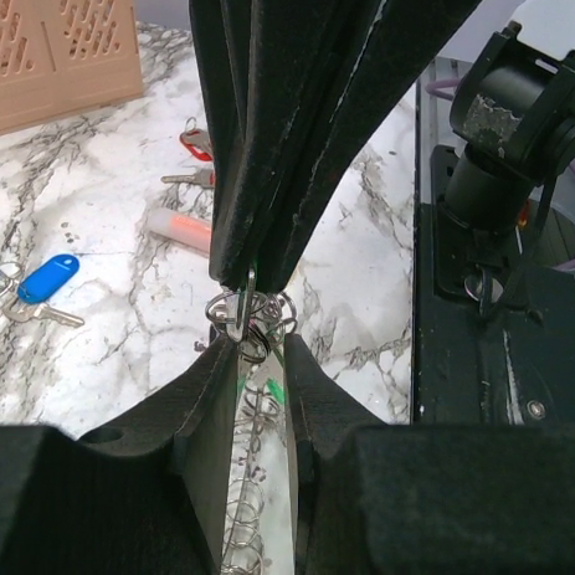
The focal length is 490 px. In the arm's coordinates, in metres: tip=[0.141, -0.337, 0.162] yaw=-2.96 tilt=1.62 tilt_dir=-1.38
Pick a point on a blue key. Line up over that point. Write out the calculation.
Blue key: pixel (58, 270)
Where the gripper would land: (260, 344)
Gap right in the image ≈ -0.139 m
Gap up in the image ≈ 0.151 m
Image right, in the arm's axes = (cos(yaw), sin(yaw)) = (cos(-2.96), sin(-2.96)) = (-0.984, -0.181)
Image up, in the arm's axes = (-sin(yaw), cos(yaw)) = (0.181, -0.984)
Move = gap right · image right + gap up · image up = -0.139 · (-0.984, -0.181) + 0.151 · (0.181, -0.984) = (0.164, -0.123) m
Goal = tip + move = (0.141, -0.337) + (0.164, -0.123) = (0.305, -0.460) m
Length of the move = √(0.164² + (-0.123)²) = 0.205 m
Lined up already (within 0.02 m)? 0.205 ≥ 0.02, so no
